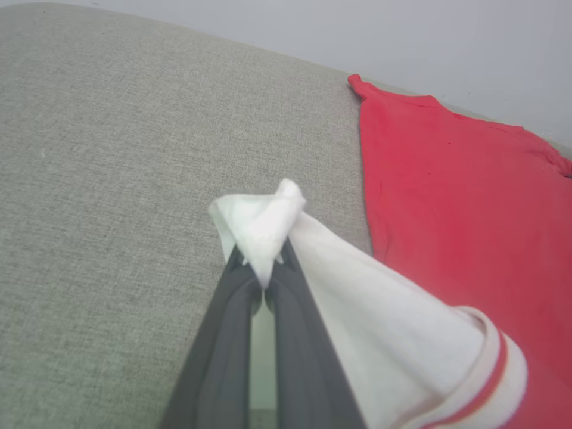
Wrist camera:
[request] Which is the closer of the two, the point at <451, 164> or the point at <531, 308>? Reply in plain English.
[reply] Going with the point at <531, 308>.
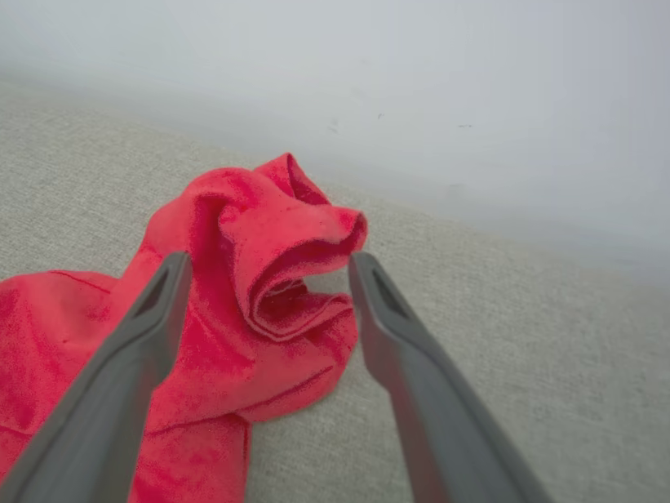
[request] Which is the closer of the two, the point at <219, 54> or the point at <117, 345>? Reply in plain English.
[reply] Going with the point at <117, 345>.
